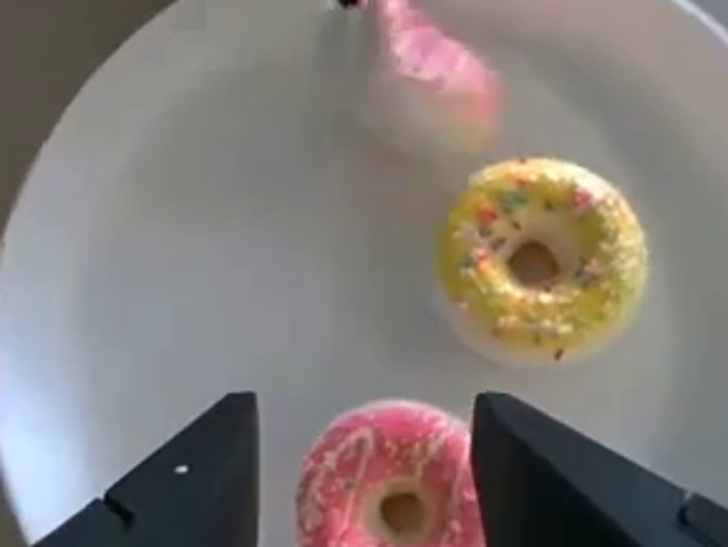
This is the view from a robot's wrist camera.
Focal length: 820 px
Any idea how wide the tiny yellow donut at <542, 240> is, in m? Roughly is fine. Tell me briefly.
The tiny yellow donut at <542, 240> has a width of 0.04 meters.
